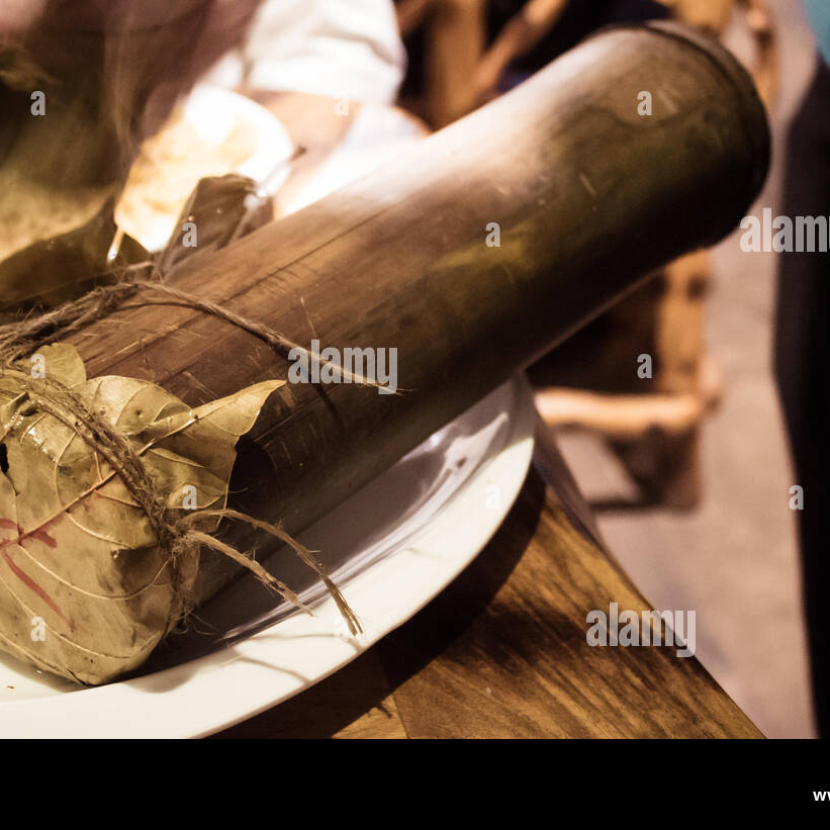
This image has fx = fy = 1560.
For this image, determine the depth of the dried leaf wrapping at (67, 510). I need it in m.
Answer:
Approximately 0.439 m.
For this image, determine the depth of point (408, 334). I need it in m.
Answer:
Approximately 0.506 m.
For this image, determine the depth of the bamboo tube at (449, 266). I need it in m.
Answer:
Approximately 0.520 m.
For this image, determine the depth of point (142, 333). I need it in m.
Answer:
Approximately 0.475 m.
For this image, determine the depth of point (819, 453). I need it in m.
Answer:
Approximately 0.775 m.
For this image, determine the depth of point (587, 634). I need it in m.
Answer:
Approximately 0.511 m.
